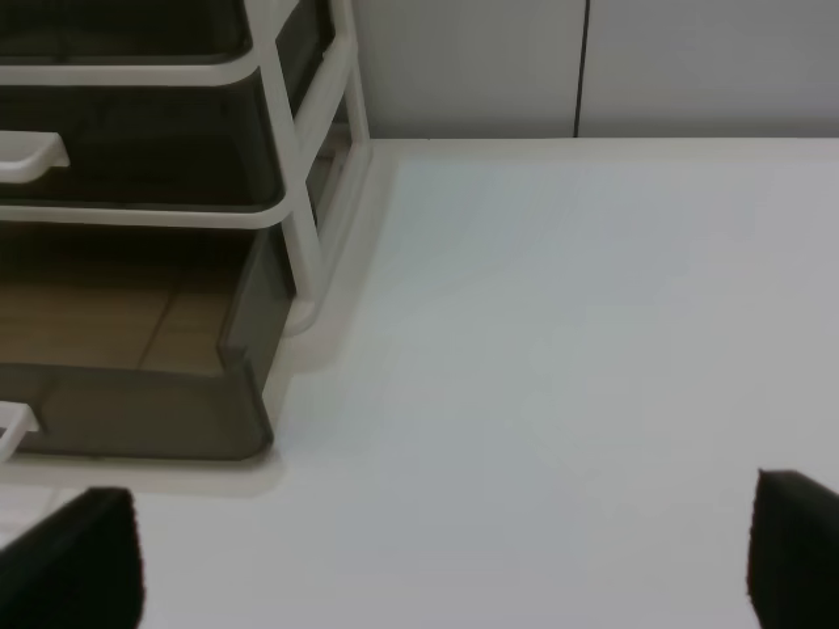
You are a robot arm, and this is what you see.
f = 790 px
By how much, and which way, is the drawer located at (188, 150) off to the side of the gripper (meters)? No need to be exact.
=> left 0.13
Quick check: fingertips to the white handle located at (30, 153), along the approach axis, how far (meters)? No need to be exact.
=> 0.34
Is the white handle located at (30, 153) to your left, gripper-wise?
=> Yes
